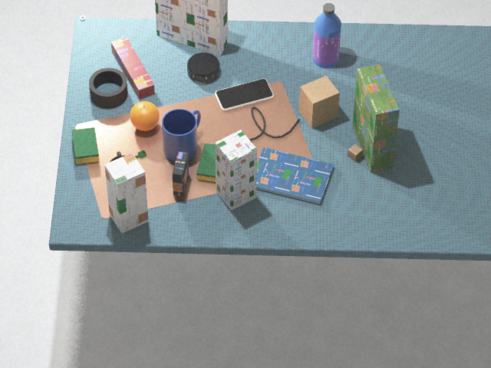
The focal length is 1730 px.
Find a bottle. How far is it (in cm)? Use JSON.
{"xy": [327, 37], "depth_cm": 443.1}
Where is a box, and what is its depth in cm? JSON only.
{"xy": [375, 117], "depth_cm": 414.6}
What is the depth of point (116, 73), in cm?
445.1
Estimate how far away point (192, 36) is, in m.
4.535
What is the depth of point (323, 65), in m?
4.517
